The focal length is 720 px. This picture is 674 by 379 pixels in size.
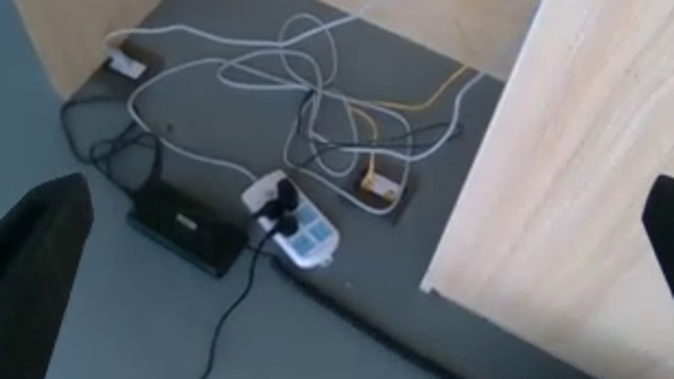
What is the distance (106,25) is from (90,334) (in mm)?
518

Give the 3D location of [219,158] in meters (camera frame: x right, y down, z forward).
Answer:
(-0.190, -0.048, 1.186)

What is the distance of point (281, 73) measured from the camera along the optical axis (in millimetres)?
1270

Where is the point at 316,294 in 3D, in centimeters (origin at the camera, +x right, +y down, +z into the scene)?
(-3.2, 15.8, 109.4)

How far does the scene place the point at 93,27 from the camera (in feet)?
3.951

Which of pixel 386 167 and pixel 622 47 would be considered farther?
pixel 386 167

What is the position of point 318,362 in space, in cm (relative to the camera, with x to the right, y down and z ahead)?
(-2.8, 25.1, 105.1)

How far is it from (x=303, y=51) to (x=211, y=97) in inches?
7.23

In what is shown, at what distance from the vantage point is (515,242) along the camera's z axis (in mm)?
885

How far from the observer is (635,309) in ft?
2.859

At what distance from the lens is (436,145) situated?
4.016 feet

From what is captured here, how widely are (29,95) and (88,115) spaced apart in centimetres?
11.1

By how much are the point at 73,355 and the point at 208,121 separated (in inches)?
16.96

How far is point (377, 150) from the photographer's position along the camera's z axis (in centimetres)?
120.5

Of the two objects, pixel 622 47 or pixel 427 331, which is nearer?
pixel 622 47

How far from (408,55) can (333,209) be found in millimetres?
327

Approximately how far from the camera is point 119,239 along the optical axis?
1.115 meters

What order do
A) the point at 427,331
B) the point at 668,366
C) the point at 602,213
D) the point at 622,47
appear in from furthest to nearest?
the point at 427,331
the point at 668,366
the point at 602,213
the point at 622,47

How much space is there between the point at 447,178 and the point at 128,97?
1.798ft

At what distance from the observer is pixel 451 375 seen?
104.5 cm

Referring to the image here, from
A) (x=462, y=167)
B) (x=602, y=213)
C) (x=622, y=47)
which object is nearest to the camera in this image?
(x=622, y=47)

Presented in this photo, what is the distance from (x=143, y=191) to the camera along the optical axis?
1.131 metres

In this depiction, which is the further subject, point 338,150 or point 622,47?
point 338,150
